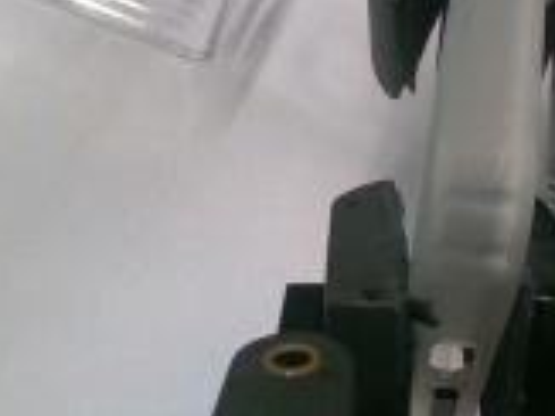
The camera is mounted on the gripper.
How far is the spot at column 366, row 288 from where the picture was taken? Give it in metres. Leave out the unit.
0.084

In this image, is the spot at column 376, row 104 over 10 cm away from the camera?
Yes.

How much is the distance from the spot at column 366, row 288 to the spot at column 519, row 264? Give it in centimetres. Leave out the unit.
1.8

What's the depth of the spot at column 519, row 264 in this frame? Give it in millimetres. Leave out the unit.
81

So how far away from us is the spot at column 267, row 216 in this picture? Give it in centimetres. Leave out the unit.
28.1

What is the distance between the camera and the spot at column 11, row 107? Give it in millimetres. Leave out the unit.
277

